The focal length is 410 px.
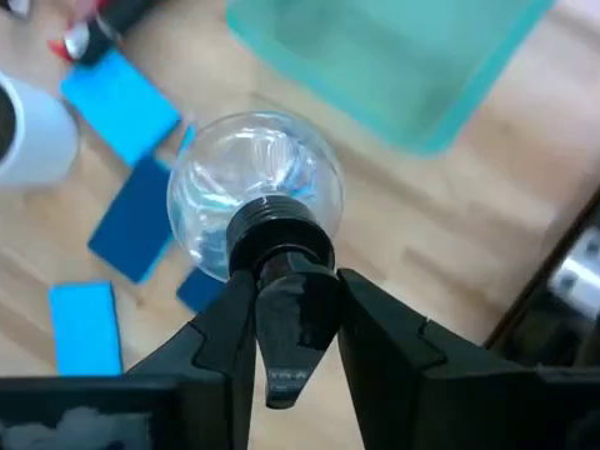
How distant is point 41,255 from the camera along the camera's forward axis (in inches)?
15.15

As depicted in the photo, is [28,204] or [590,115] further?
[28,204]

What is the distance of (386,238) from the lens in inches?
14.07

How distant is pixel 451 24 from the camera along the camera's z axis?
34.1 centimetres

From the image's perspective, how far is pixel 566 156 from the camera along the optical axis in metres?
0.341

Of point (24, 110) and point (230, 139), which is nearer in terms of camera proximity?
point (230, 139)

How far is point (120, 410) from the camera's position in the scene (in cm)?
3.2

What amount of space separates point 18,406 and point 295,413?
374mm

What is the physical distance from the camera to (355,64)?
1.146 ft

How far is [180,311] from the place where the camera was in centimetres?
37.6

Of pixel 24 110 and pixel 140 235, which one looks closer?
pixel 24 110

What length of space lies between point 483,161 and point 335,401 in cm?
24.2

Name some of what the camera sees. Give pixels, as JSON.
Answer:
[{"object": "clear bottle", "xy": [258, 188]}]

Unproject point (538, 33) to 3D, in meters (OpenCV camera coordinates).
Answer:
(0.188, -0.152, 0.336)

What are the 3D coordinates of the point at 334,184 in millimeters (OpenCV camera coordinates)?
(13, -16, 157)

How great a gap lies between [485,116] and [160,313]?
13.12 inches

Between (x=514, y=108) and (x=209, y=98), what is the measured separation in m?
0.256

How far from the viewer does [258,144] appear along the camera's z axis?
147 mm
